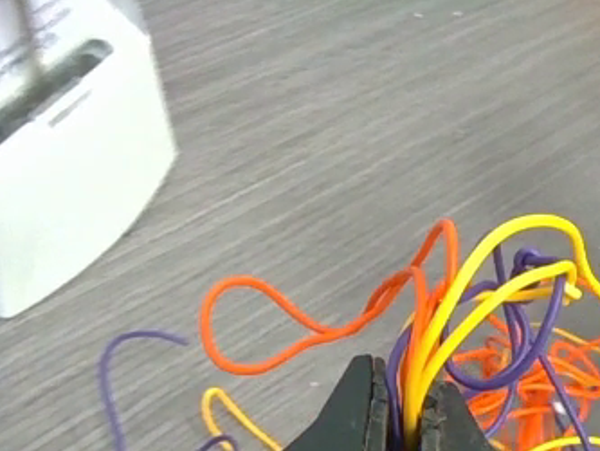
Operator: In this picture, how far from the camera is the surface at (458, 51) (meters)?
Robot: 0.380
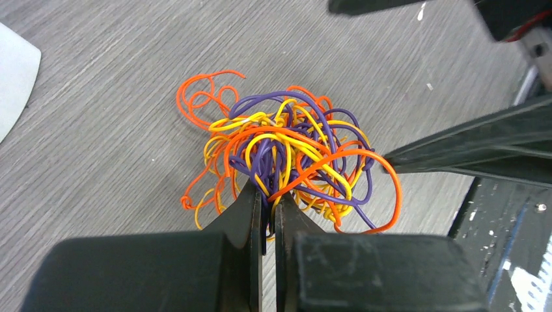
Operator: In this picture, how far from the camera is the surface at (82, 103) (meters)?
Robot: 0.201
